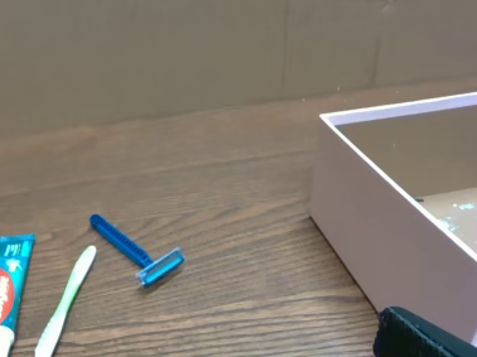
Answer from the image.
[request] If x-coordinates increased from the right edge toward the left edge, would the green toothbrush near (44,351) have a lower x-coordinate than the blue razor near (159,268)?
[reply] no
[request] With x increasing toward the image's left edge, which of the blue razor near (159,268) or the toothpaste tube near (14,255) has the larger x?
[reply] the toothpaste tube
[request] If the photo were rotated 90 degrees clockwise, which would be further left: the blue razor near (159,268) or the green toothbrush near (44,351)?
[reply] the green toothbrush
